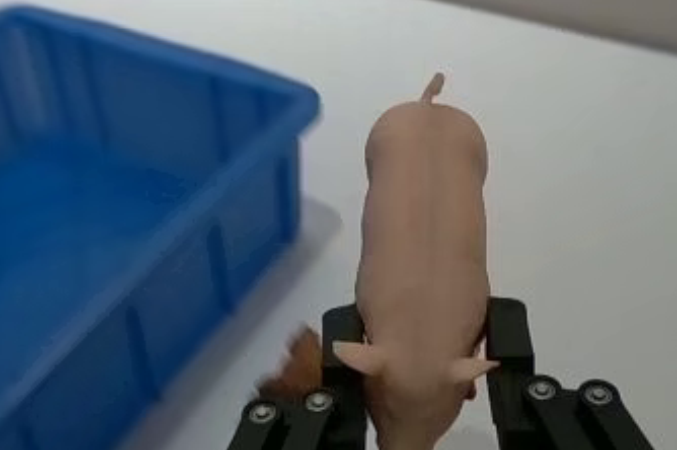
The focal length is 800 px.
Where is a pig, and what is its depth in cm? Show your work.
Location: (420, 278)
Edges: (355, 286), (486, 281)
Apparent span = √((486 - 355)² + (286 - 281)²) = 131 px
Physical span ≈ 2.7 cm
Depth = focal length · physical span / apparent span = 800 · 2.7 / 131 = 16.5 cm
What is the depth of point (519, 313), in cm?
16.5
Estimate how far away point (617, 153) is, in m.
0.423
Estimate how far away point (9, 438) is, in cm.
21.5
